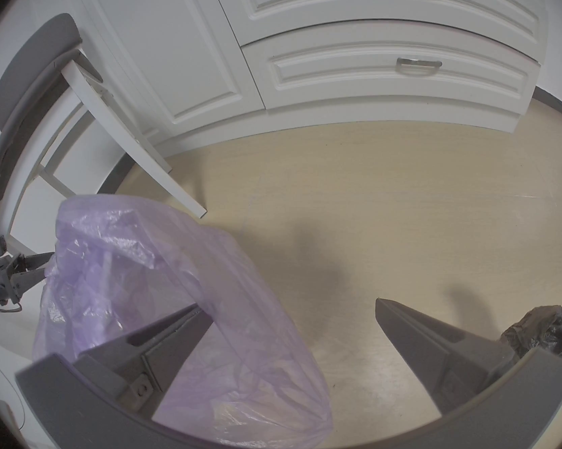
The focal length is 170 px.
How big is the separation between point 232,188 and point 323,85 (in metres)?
0.34

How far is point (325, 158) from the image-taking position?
384 mm

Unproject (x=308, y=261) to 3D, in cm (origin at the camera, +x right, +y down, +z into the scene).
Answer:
(4.6, 6.1, 28.3)

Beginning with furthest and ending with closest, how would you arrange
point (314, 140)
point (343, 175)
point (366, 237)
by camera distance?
point (314, 140) → point (343, 175) → point (366, 237)

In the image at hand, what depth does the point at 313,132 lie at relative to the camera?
1.475 feet

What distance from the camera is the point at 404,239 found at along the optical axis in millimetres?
244

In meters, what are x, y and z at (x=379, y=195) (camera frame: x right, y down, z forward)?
(0.184, -0.054, 0.296)

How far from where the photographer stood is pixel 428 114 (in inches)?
12.75

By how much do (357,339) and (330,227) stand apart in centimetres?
18.2

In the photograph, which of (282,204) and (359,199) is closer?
(359,199)

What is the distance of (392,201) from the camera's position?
281 millimetres

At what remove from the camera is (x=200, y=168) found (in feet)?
1.78

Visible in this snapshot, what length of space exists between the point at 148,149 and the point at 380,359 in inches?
32.64

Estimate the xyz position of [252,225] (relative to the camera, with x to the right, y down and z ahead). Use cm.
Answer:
(-5.9, 0.3, 35.6)

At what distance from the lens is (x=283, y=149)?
447mm

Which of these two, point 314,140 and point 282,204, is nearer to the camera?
point 282,204

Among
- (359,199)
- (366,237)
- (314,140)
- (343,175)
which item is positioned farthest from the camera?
(314,140)

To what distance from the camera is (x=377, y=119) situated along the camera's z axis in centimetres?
39.2

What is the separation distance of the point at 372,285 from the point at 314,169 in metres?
0.27

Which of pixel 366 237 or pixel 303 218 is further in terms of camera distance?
pixel 303 218

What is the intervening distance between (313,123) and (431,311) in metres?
0.52

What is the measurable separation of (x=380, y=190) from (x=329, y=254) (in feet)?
0.52

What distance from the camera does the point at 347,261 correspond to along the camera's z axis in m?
0.26
